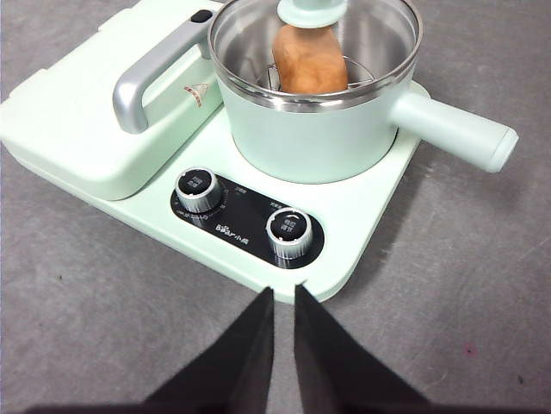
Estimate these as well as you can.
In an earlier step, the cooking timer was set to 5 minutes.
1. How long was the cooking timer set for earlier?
5 minutes
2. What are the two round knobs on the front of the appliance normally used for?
Adjusting the cooker's settings
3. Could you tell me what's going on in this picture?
A pale green electric cooker with two control knobs sits on a grey surface, with an orange-brown, potato-like object inside its round pot.
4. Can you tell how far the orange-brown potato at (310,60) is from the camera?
about 28.9cm
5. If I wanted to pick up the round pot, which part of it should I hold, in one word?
Handle
